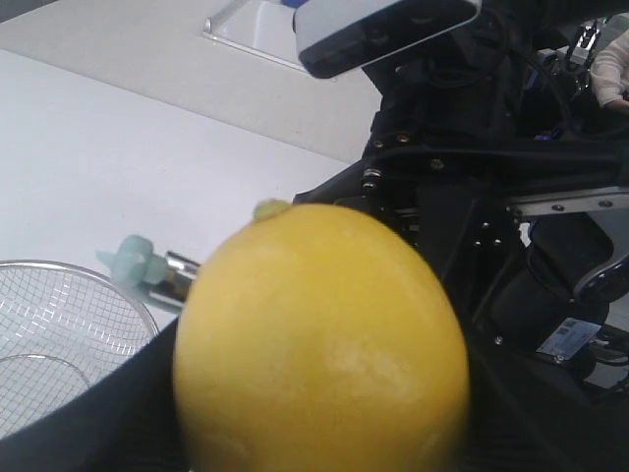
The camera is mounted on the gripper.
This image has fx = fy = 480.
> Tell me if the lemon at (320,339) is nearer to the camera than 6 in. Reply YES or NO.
YES
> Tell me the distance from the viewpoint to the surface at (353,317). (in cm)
Approximately 7.7 cm
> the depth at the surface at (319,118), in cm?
Approximately 87.6 cm
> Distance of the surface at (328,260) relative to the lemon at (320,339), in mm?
Approximately 13 mm
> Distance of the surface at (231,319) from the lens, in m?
Approximately 0.079 m
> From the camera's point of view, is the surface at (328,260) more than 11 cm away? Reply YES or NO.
NO
